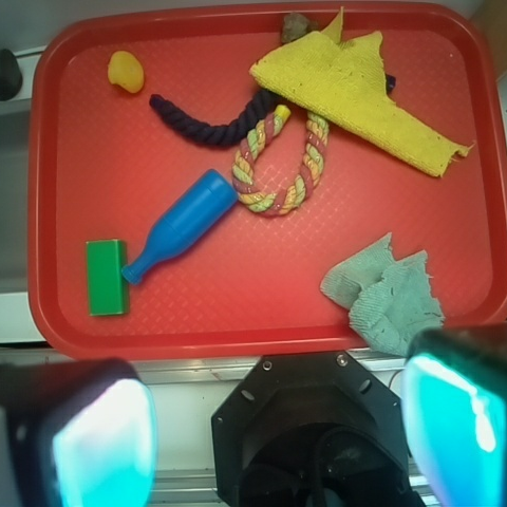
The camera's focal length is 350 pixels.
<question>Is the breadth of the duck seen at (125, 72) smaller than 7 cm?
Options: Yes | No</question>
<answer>Yes</answer>
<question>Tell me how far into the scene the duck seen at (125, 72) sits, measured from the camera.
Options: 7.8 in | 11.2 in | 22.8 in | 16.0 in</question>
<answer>11.2 in</answer>
